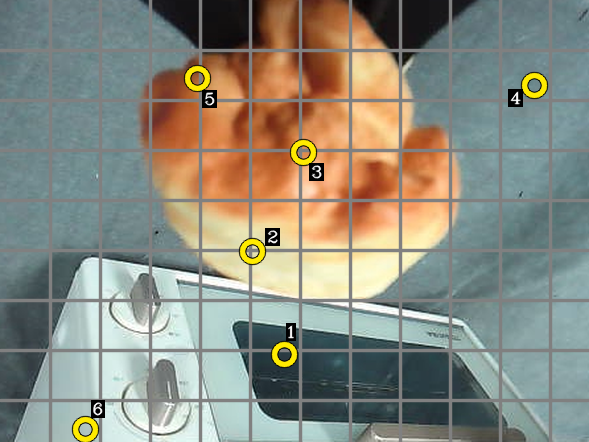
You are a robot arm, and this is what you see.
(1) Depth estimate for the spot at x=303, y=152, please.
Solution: That's 8.0 cm.
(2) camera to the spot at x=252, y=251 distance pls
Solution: Depth: 9.3 cm.
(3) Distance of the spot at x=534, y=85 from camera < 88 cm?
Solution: Yes.
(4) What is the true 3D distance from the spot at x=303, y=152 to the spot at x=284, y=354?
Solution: Looks like 35.0 cm.
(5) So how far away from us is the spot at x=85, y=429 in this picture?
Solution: Approximately 30.4 cm.
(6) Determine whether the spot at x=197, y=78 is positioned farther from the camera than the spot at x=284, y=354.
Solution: No.
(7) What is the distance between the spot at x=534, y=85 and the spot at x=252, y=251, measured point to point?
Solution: approx 43.7 cm
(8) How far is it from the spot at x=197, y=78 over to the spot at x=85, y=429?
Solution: Roughly 27.0 cm.
